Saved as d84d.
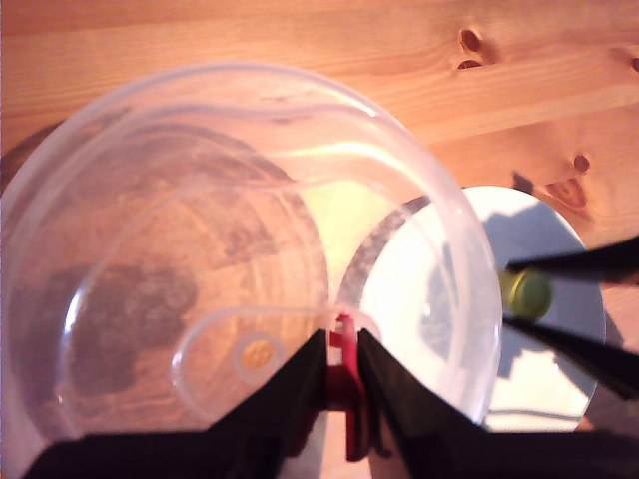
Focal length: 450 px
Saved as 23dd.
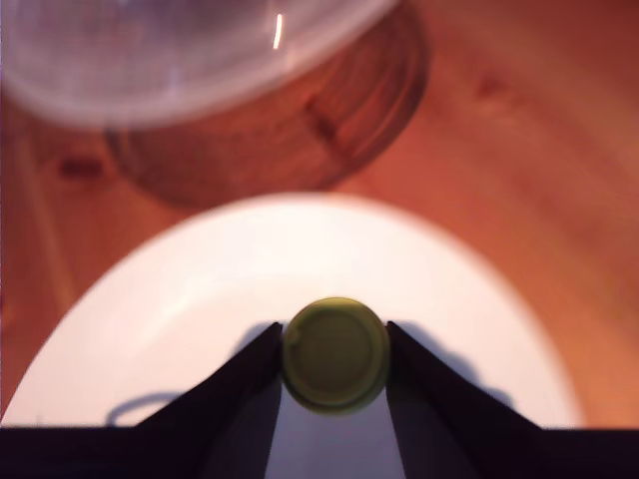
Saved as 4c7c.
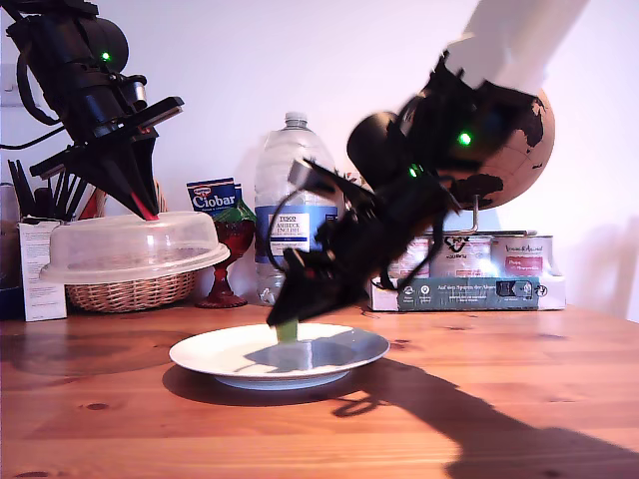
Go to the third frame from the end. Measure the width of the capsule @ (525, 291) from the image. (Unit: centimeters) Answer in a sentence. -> I'd put it at 2.9 centimetres.
